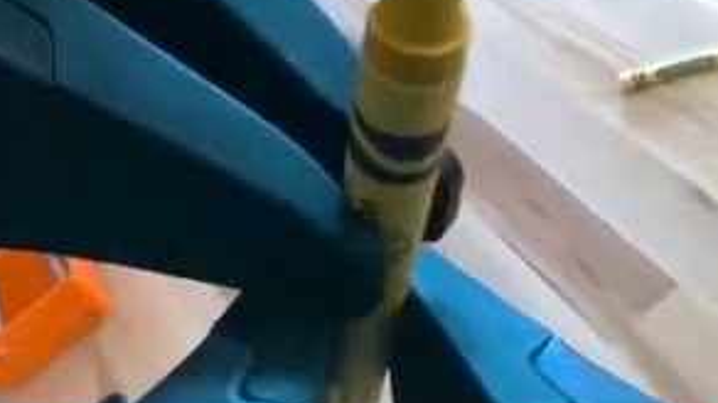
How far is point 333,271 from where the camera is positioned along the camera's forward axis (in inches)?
3.27

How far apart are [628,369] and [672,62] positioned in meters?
0.173

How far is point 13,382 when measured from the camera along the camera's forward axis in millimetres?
517

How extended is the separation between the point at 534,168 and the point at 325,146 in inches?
14.89

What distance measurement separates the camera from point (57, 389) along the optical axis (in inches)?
20.29

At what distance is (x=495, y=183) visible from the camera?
1.507 feet

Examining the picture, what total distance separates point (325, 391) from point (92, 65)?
0.129 feet

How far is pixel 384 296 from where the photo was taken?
88 millimetres

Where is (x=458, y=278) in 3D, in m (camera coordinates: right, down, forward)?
(0.011, 0.009, 0.092)

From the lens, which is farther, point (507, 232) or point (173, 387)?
point (507, 232)

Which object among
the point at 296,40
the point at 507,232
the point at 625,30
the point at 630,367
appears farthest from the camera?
the point at 625,30

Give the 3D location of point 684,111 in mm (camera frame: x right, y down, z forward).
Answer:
(172, -48, 432)

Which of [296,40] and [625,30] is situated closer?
[296,40]

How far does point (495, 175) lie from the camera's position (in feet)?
1.514

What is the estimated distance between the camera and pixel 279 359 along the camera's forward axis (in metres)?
0.071

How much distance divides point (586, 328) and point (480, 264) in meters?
0.066

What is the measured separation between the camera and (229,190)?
7.9 cm

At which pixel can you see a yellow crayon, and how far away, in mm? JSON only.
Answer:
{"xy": [409, 82], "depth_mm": 69}
